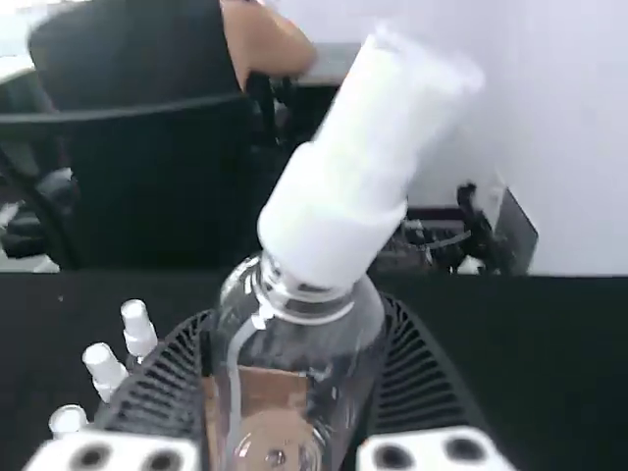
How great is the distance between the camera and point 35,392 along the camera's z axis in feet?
1.419

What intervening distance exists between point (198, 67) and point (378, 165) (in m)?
0.704

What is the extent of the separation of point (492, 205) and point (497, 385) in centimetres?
87.9

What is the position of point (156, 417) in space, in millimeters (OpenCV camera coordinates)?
(-27, 34, 81)

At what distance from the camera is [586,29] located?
71.7cm

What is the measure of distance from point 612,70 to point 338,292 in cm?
76.7

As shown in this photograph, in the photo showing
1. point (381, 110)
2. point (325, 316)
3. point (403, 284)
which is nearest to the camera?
point (381, 110)

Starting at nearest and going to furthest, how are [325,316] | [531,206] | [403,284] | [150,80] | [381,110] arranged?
[381,110] → [325,316] → [403,284] → [150,80] → [531,206]

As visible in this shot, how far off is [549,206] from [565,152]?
121 millimetres

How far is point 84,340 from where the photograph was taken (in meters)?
0.482

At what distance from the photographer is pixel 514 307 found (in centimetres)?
46.2

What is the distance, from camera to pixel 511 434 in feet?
1.188

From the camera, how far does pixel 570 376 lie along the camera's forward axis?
393 mm

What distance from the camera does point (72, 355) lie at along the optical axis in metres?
0.466

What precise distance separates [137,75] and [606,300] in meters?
0.689

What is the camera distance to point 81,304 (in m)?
0.527

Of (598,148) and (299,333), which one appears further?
(598,148)

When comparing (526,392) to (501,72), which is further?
(501,72)

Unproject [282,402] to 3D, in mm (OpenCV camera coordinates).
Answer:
(-6, 40, 104)

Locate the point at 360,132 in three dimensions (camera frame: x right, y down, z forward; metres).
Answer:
(0.008, -0.016, 0.071)

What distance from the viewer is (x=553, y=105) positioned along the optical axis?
33.04 inches

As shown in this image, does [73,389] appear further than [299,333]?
Yes

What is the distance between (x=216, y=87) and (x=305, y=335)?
70.1 centimetres
